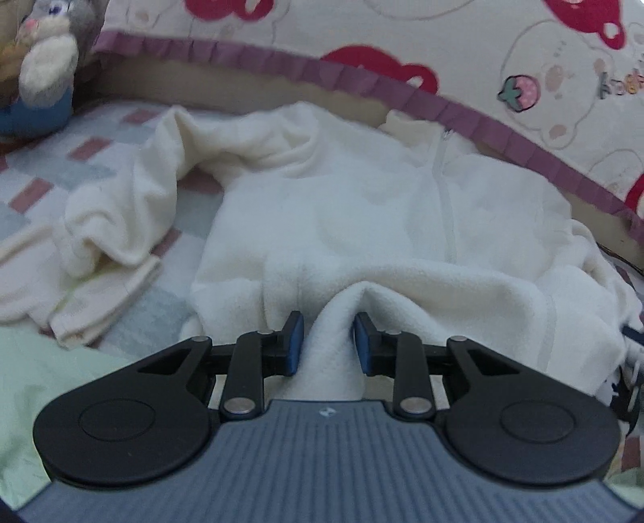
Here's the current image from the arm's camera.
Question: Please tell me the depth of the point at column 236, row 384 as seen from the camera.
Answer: The point at column 236, row 384 sits about 69 mm away.

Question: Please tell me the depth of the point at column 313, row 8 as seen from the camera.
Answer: The point at column 313, row 8 sits about 356 mm away.

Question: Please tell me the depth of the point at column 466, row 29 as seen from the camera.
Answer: The point at column 466, row 29 sits about 328 mm away.

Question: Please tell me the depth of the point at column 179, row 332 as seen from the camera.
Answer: The point at column 179, row 332 sits about 203 mm away.

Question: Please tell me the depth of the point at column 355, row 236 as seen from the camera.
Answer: The point at column 355, row 236 sits about 298 mm away.

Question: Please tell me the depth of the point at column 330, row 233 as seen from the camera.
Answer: The point at column 330, row 233 sits about 294 mm away.

